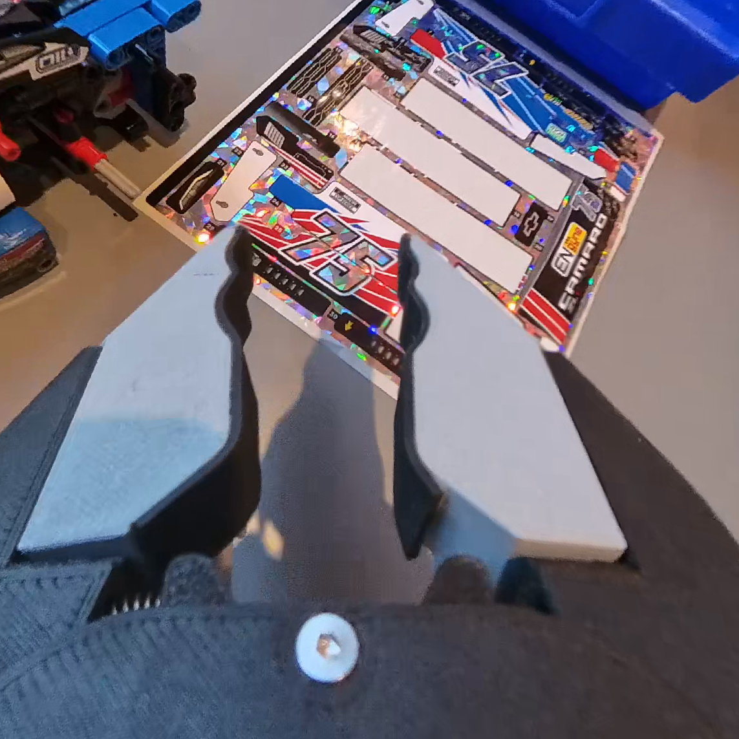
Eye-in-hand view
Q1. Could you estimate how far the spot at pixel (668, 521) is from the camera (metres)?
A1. ~0.073 m.

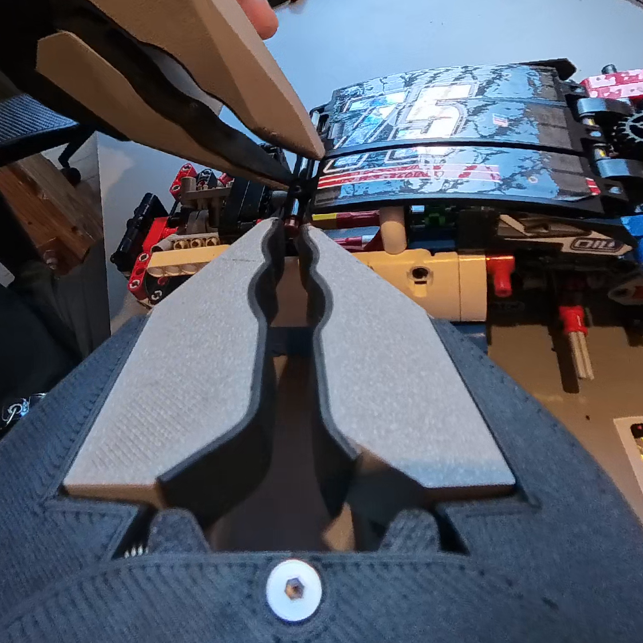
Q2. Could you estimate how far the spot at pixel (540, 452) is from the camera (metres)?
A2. ~0.074 m.

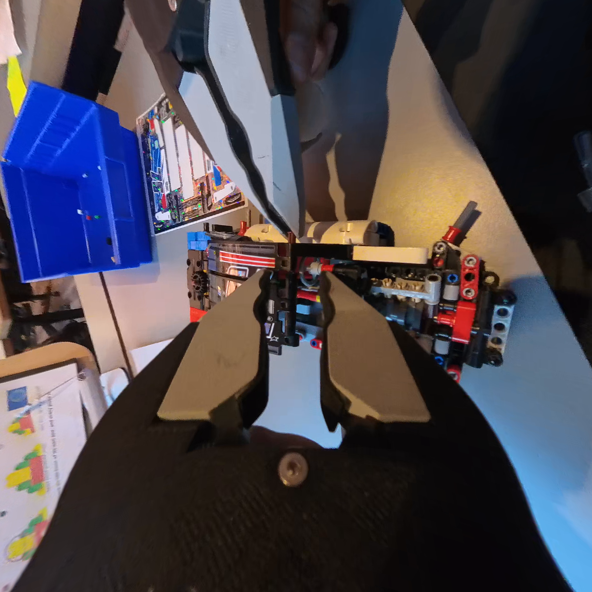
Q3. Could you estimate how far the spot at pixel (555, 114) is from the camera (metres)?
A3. ~0.142 m.

